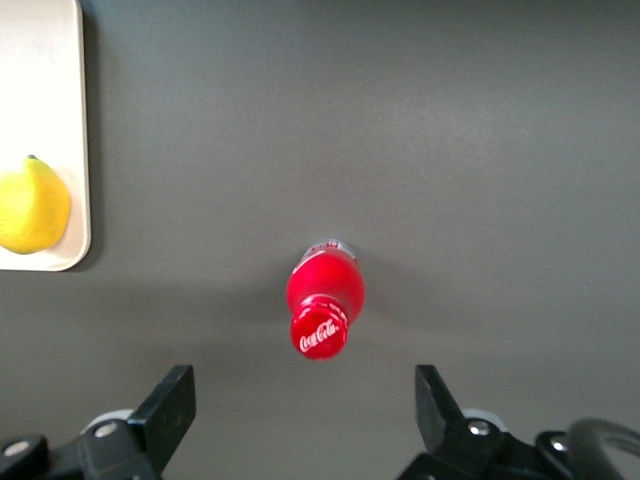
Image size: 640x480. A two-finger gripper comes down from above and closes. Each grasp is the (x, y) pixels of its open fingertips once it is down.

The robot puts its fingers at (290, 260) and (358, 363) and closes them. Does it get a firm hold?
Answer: Yes

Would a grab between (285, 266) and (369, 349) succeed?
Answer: Yes

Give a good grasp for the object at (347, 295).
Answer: [[277, 298], [368, 309]]

